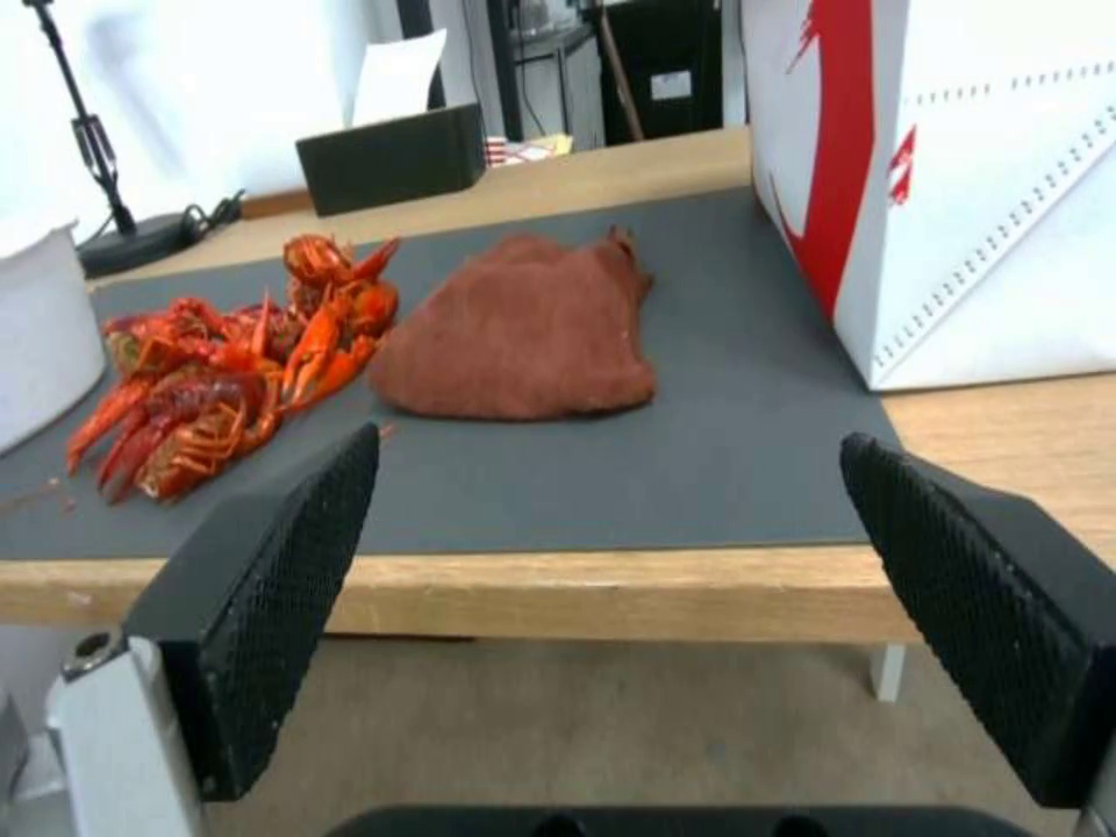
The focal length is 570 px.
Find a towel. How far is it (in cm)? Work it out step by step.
Position in the image: (519, 331)
Endpoints: (383, 338), (639, 319)
Apparent span = sqrt((639 - 383)**2 + (338 - 319)**2) = 257 px
Actual span ~ 15.4 cm
Distance = focal length * actual span / apparent span = 570 * 15.4 / 257 = 34.2 cm
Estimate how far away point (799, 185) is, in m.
0.322
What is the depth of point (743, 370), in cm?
29.9
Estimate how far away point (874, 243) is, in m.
0.248
